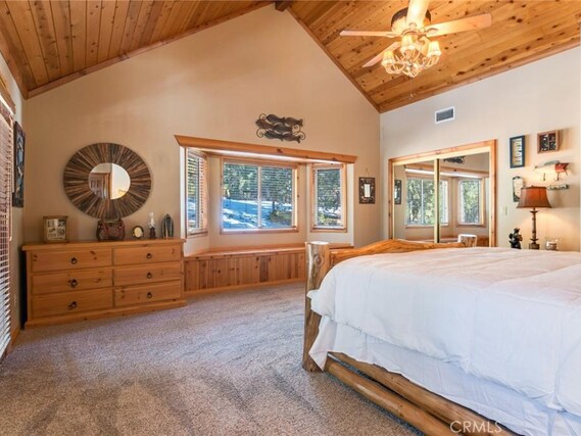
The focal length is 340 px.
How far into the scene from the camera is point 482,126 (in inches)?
191

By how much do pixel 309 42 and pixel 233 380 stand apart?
5296mm

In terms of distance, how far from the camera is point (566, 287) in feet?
4.64

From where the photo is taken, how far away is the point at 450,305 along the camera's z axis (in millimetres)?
1513

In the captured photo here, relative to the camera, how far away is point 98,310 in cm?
377

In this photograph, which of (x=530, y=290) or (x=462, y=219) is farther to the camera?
(x=462, y=219)

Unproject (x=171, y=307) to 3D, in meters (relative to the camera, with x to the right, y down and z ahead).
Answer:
(-1.46, 1.10, 4.16)

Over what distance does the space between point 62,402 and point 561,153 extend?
5.34 m

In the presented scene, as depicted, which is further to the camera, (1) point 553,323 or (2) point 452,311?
(2) point 452,311

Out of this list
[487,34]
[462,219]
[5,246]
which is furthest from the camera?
[462,219]

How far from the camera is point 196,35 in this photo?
4.65 meters

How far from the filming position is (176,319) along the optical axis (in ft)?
12.3

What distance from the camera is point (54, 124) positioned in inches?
154

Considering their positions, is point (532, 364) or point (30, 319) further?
point (30, 319)

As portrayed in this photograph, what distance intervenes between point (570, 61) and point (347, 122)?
3088 mm

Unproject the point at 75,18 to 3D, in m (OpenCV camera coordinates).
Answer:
(-1.87, -1.73, 2.97)

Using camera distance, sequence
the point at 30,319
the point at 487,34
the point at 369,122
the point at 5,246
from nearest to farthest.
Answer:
the point at 5,246, the point at 30,319, the point at 487,34, the point at 369,122

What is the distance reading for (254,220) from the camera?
6258 millimetres

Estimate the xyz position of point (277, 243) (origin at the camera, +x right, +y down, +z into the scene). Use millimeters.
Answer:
(-248, 483, 6425)

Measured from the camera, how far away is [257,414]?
1958 millimetres

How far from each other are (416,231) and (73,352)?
5250mm

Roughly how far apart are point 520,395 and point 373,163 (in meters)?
5.34

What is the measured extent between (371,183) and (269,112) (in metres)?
2.34
